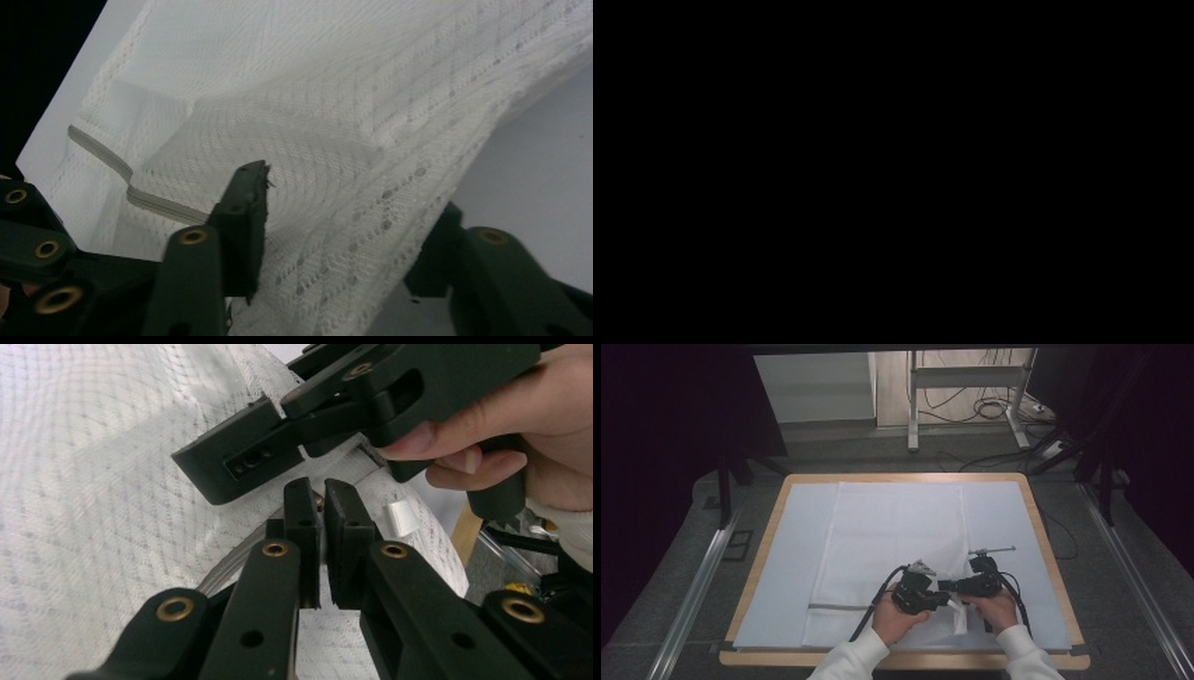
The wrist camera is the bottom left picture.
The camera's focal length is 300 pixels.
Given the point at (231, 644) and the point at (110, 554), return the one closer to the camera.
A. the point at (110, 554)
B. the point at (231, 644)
B
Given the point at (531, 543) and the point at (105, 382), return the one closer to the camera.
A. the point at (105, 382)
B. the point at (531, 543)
A
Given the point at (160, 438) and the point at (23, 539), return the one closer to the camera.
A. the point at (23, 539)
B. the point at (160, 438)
A
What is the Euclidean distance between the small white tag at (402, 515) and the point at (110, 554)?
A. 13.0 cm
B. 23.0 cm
A
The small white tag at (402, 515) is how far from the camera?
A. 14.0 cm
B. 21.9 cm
A
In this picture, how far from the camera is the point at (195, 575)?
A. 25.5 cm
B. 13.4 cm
B
